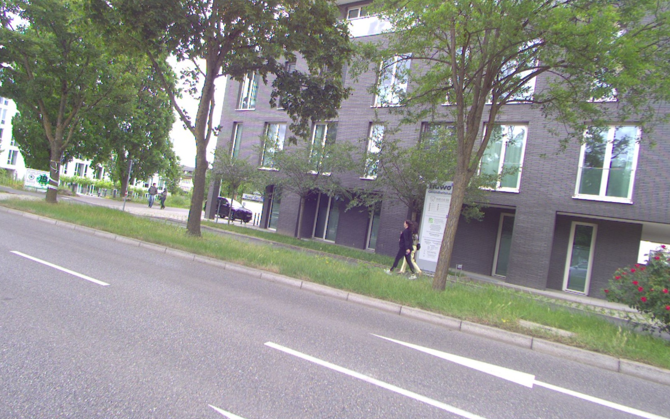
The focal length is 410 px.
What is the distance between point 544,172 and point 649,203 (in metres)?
3.27

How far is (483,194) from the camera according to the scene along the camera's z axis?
14.2 meters

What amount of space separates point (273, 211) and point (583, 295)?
53.0 feet

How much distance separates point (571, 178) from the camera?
50.8 feet

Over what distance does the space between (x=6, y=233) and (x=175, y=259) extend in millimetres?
4181

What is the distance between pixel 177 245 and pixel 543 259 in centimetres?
1304

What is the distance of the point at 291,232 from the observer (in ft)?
72.7

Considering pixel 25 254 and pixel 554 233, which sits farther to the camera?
pixel 554 233

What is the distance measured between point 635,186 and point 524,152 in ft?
12.2

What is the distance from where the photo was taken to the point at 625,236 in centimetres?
1565

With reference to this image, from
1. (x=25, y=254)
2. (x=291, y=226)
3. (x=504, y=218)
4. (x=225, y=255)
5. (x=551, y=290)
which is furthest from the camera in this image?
(x=291, y=226)

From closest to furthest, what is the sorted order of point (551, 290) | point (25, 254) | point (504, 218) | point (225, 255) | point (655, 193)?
point (25, 254)
point (225, 255)
point (655, 193)
point (551, 290)
point (504, 218)

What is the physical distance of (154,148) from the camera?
34752mm

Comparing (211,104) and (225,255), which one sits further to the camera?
(211,104)

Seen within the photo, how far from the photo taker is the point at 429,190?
14019 mm

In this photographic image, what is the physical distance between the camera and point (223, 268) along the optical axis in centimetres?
886

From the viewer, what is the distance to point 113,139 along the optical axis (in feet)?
114

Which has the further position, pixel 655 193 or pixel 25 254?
pixel 655 193

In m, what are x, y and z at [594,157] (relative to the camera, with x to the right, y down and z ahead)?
(12.05, -2.30, 19.76)

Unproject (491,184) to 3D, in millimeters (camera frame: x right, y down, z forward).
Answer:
(5405, -835, 14539)

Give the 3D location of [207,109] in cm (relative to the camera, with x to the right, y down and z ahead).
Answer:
(-393, -296, 1239)

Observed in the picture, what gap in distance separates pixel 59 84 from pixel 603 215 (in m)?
22.2

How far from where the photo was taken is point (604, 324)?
313 inches
